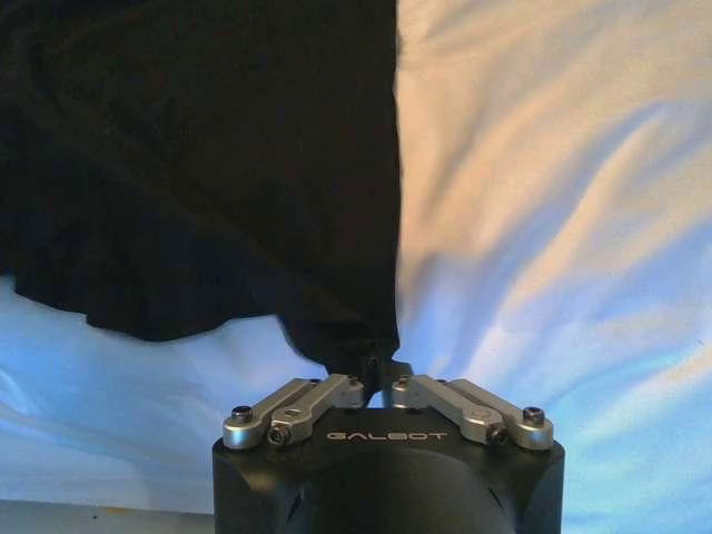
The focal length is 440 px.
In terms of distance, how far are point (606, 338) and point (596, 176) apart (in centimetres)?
10.0

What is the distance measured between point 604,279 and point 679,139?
10.6 centimetres

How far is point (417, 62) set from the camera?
311mm

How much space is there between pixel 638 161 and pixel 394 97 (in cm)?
16.1

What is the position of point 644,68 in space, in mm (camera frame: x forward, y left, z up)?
(310, -211, 145)

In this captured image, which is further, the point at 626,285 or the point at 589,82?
the point at 589,82

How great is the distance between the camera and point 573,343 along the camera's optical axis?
267 millimetres

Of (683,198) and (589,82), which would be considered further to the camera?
(589,82)

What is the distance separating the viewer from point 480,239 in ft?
0.880

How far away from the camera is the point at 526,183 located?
10.56 inches

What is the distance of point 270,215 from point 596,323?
0.210 metres

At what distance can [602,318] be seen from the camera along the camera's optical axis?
0.263m

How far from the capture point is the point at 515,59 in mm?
317

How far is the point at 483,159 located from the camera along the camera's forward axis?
0.273m

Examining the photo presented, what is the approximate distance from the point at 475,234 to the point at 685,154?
0.142 metres

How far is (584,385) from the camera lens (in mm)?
271

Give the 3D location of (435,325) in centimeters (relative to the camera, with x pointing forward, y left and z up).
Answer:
(27.7, -5.3, -3.6)

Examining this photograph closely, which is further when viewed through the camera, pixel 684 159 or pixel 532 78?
pixel 532 78

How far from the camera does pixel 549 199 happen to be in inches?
10.44

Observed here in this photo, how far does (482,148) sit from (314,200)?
0.112 meters

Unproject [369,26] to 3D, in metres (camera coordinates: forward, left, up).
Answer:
(0.310, -0.013, 0.174)
